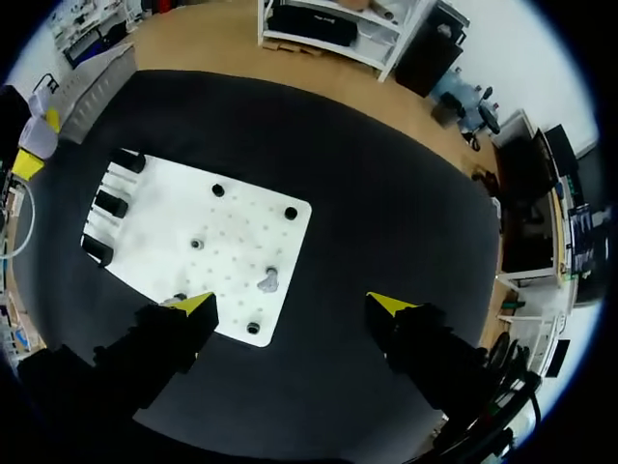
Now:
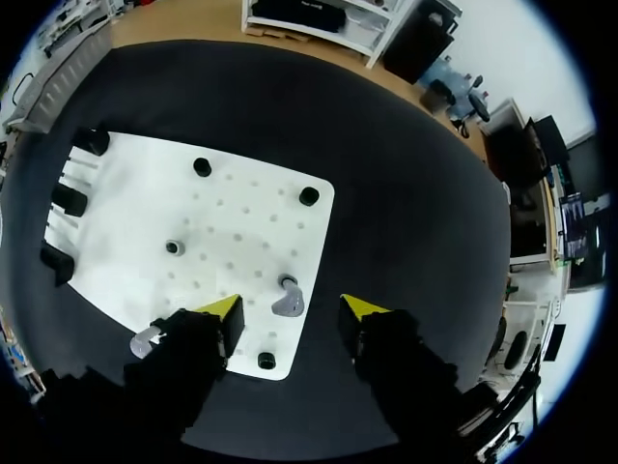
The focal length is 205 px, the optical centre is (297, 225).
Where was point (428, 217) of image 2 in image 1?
[395, 231]
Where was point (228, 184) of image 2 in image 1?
[235, 202]
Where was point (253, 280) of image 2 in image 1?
[249, 270]
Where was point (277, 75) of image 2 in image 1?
[276, 113]
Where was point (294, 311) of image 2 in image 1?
[270, 288]
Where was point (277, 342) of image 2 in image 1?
[262, 315]
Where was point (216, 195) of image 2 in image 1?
[227, 210]
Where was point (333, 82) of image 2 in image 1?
[322, 117]
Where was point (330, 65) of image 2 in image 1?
[322, 99]
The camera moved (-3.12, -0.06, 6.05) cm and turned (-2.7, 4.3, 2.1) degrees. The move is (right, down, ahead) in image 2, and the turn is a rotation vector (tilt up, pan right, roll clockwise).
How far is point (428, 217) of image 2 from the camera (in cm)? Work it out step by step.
In image 1: (395, 231)
Lens distortion: too large to triangulate
Estimated depth ≈ 17.9 cm
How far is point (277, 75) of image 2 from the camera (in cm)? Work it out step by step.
In image 1: (276, 113)
Lens distortion: too large to triangulate
Estimated depth ≈ 17.6 cm
